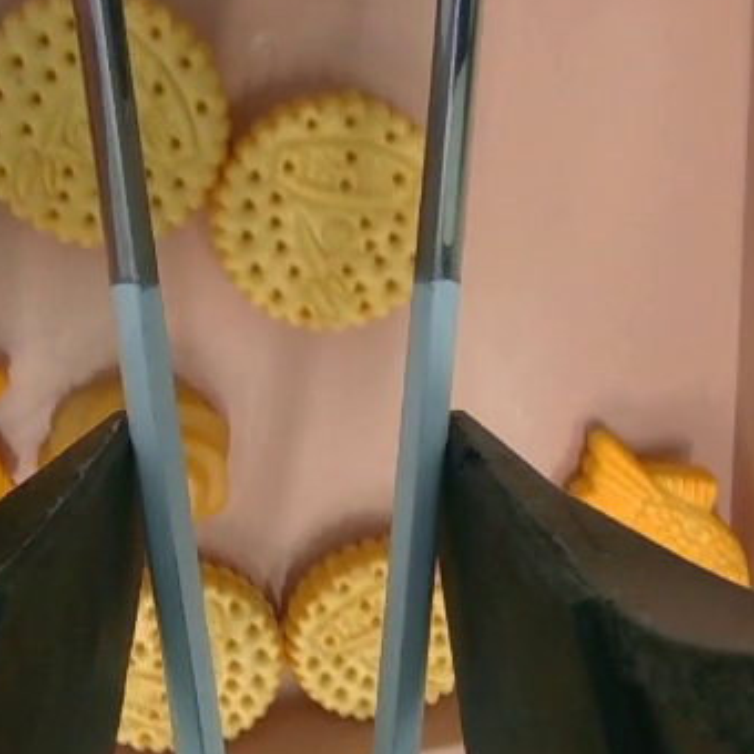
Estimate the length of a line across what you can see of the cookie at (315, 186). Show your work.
True span: about 4.7 cm
Opposite edges: (304, 328), (323, 91)
Span in the image = sqrt((323 - 304)^2 + (328 - 91)^2) = 238 px
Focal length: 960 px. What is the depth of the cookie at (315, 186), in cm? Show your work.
Distance from the camera = focal length * true span / span in the image = 960 * 4.7 / 238 = 19.0 cm
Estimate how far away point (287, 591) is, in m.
0.23
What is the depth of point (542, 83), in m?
0.20
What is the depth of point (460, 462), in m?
0.12
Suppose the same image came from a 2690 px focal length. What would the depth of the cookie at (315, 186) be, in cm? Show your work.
Distance from the camera = focal length * true span / span in the image = 2690 * 4.7 / 238 = 53.1 cm
